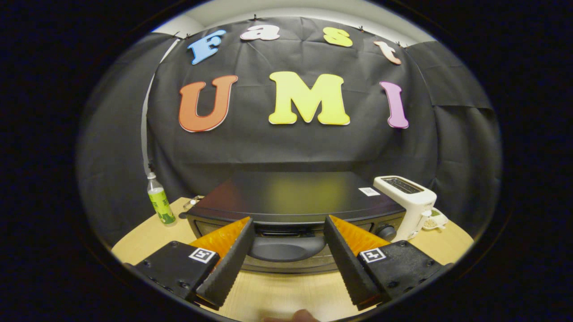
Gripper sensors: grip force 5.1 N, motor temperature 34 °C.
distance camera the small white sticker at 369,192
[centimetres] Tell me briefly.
The distance between the lens and the small white sticker at 369,192 is 22.9 cm.
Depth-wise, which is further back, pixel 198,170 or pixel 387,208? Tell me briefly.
Of pixel 198,170 and pixel 387,208, the one farther from the camera is pixel 198,170.
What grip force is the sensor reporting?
The grip force is 5.1 N.
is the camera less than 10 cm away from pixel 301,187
No
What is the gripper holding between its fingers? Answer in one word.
Nothing
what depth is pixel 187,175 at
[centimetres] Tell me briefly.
Along the camera's viewing axis, pixel 187,175 is 53.4 cm out.
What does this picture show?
A fisheye view of a gripper in front of a wide black object on a light wooden table, with colorful letters on a black cloth behind it.
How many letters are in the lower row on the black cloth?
There are three letters in the lower row.
